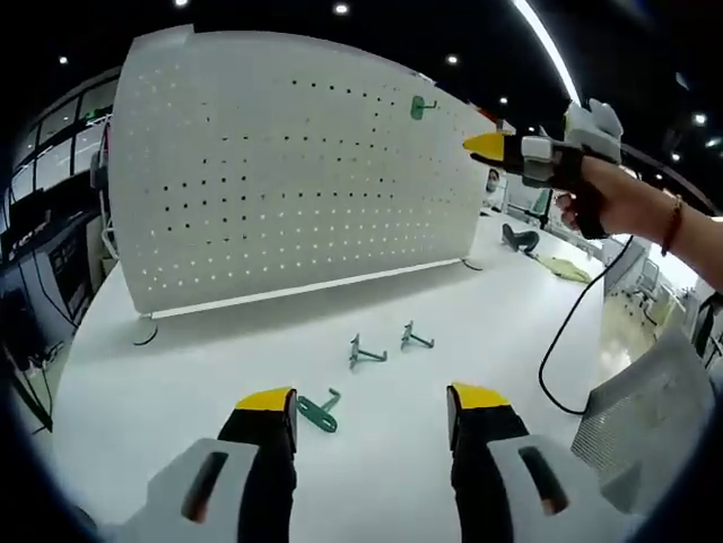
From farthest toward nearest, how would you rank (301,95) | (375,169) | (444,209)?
(444,209) → (375,169) → (301,95)

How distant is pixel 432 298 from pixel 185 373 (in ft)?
1.262

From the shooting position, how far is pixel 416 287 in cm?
43.2

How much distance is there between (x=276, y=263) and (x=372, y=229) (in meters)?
0.164

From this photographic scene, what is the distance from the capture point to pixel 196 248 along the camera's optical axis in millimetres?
248

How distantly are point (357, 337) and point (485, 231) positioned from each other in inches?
36.79

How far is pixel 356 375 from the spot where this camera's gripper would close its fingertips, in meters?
0.131

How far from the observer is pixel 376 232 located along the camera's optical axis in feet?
1.306

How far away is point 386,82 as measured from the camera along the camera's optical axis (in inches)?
10.60

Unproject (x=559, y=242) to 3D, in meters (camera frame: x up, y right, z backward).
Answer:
(0.238, 1.322, -1.241)

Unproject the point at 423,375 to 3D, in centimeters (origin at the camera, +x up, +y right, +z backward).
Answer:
(-11.1, 6.3, -25.2)

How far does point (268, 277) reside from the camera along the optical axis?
328 millimetres

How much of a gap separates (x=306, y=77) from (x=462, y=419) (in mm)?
356

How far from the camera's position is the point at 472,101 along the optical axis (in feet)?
11.173

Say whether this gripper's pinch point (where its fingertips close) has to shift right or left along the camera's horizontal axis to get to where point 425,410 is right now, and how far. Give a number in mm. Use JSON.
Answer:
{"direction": "right", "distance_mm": 60}

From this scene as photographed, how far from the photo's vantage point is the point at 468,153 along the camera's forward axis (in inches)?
16.77

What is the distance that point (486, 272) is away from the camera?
21.70 inches

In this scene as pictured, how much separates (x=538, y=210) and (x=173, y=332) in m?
2.382

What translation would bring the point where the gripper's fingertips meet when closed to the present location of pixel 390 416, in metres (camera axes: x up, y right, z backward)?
(-0.082, 0.024, -0.075)

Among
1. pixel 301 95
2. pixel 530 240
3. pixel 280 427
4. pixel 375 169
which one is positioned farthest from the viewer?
pixel 530 240

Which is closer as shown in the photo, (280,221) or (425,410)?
(425,410)

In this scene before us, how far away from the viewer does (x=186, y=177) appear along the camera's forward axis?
0.664 ft

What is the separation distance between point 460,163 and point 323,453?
0.521 metres

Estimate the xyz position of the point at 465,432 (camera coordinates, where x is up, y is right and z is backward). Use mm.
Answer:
(-56, 35, -68)

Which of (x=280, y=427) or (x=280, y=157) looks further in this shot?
(x=280, y=157)

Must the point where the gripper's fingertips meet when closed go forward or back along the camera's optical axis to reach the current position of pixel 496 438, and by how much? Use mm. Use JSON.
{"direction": "back", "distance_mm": 65}

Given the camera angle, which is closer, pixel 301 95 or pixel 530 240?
pixel 301 95
